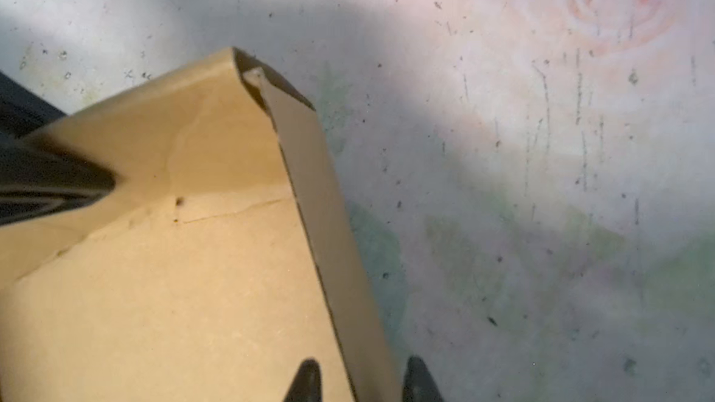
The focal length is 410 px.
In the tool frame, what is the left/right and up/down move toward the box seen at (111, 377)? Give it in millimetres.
87 millimetres left; 50 millimetres down
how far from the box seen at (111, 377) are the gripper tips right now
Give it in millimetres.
107 millimetres
